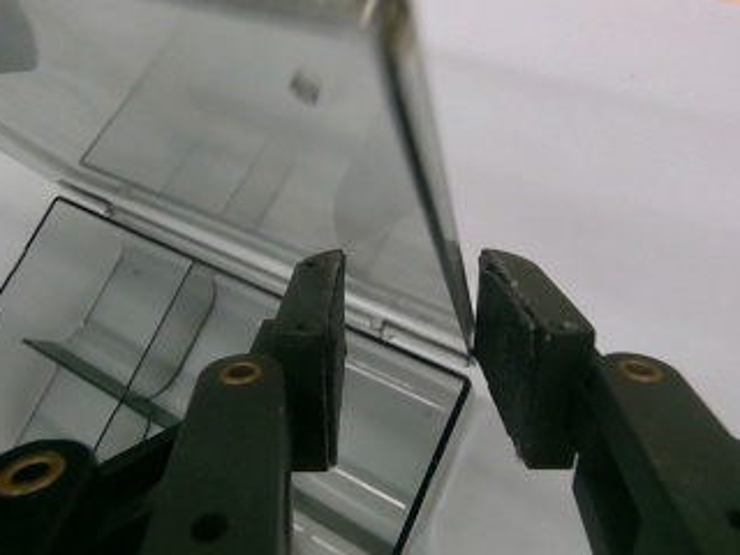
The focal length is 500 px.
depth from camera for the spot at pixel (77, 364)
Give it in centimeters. 22 cm
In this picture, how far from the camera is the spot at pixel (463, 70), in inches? 9 in
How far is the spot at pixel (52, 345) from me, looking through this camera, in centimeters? 22 cm
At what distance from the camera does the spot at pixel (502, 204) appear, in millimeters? 204 mm
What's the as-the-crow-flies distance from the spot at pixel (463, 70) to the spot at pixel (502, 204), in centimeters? 7 cm
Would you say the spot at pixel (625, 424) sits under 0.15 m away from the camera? yes
